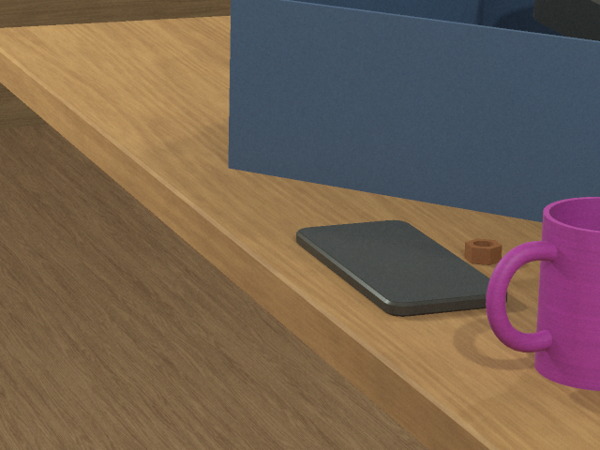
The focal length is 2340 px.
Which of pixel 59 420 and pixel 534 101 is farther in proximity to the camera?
pixel 59 420

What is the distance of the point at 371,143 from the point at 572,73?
152mm

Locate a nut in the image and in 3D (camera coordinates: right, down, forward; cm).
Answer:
(483, 251), at (10.9, 1.6, 138.8)

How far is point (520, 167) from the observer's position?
58.16 inches

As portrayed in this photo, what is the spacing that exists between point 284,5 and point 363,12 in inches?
2.30

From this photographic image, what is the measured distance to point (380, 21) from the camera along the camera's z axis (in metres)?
1.502

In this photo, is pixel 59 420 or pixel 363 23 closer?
pixel 363 23

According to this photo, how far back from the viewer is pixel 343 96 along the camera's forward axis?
1529mm

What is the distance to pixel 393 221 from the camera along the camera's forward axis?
144.4 centimetres

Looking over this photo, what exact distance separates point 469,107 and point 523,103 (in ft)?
0.125

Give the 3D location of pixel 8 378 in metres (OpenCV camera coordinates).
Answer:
(-0.422, 0.222, 3.392)

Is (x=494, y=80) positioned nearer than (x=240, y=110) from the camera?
Yes

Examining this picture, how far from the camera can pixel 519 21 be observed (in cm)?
189.1

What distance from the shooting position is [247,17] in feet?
5.086

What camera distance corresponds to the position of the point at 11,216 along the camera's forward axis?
4.189 meters

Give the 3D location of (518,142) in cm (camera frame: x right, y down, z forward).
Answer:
(13.8, -5.2, 147.4)

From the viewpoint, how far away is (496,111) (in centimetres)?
147.6

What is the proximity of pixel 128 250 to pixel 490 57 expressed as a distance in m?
2.573
